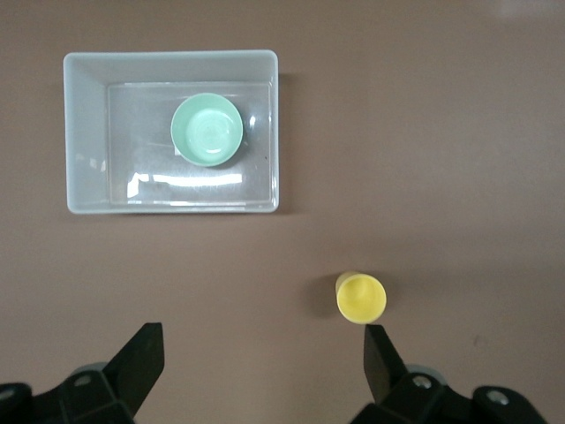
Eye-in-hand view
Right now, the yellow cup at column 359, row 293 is 437 millimetres from the gripper tips.
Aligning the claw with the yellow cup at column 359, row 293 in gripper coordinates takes 135 millimetres right and 104 millimetres down.
